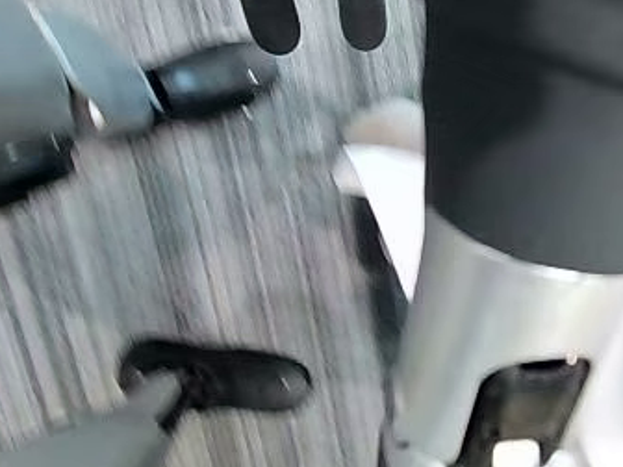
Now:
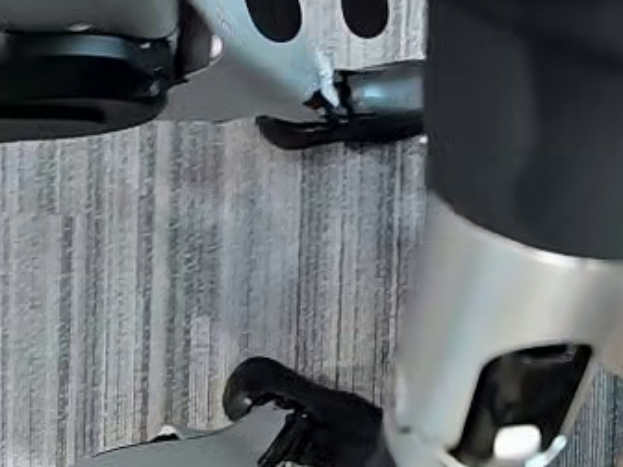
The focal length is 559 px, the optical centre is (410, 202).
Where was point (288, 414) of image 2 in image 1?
[178, 372]
